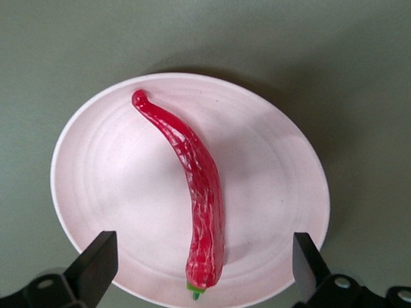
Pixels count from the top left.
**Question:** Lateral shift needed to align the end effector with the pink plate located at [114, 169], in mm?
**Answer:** left by 74 mm

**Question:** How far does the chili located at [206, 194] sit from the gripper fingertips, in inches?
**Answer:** around 1.8 in

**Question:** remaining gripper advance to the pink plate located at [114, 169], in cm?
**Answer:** around 6.4 cm

